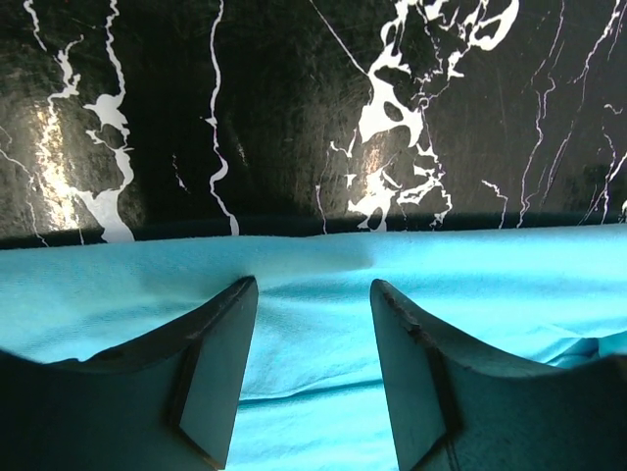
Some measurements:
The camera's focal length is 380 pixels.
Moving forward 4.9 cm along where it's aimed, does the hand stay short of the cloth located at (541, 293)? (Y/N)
N
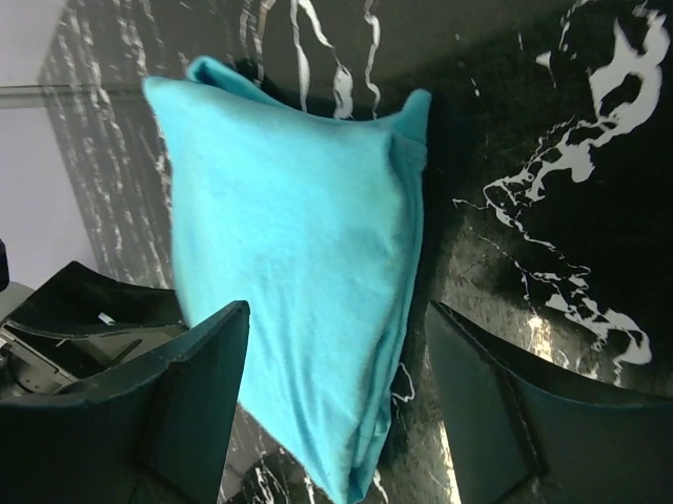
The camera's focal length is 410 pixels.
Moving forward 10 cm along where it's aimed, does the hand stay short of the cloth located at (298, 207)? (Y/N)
N
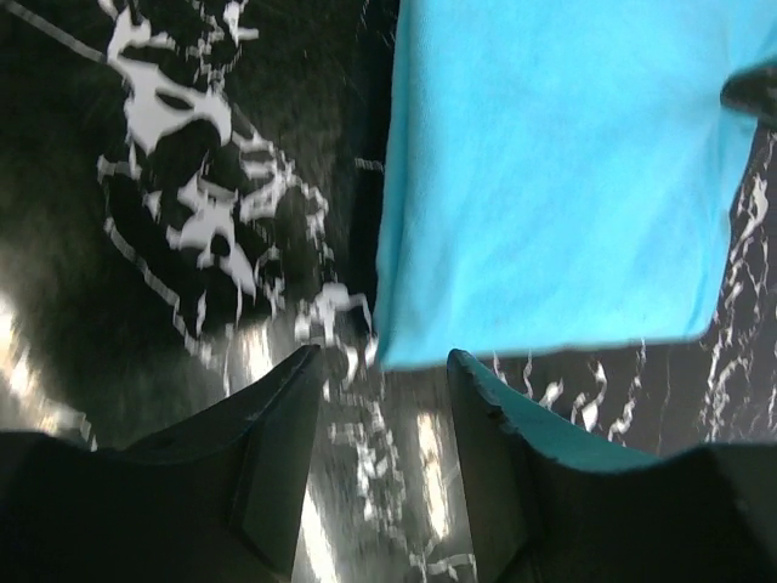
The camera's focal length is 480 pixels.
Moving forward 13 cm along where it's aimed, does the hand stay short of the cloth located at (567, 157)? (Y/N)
N
